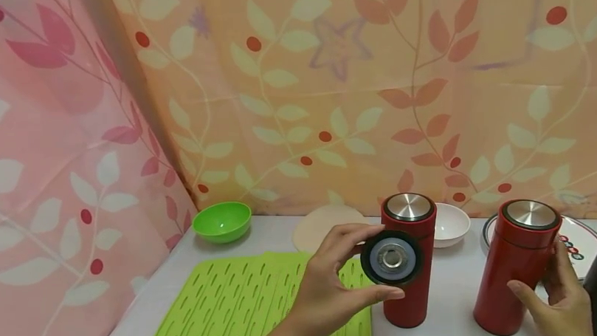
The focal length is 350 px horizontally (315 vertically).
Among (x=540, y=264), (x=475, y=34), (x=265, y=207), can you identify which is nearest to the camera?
(x=540, y=264)

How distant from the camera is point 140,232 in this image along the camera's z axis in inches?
24.32

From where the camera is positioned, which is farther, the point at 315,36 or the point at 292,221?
the point at 292,221

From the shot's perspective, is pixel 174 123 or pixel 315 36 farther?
pixel 174 123

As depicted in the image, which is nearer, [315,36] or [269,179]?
[315,36]

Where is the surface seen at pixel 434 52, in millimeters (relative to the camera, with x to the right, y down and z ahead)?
(205, -194, 510)

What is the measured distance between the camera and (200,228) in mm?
728

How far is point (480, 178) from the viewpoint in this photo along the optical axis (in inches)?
24.01

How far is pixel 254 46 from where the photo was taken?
22.36 inches

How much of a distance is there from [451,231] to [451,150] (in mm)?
188

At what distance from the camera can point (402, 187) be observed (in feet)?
2.148

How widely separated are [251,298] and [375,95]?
1.388 feet

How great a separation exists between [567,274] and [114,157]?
0.643m

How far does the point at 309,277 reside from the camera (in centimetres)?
31.3

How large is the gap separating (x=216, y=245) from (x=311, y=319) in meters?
0.429

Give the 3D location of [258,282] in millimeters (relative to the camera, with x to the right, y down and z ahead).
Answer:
(-68, 219, 596)

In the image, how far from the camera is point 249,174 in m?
0.722

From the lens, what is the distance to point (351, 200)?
0.719 meters

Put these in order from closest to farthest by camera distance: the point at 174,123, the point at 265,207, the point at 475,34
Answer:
the point at 475,34
the point at 174,123
the point at 265,207

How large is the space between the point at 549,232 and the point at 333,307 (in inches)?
9.71

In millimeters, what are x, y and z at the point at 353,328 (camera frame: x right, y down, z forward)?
(79, 260, 483)

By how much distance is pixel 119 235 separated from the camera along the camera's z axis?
580 mm

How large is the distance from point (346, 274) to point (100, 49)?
1.637ft
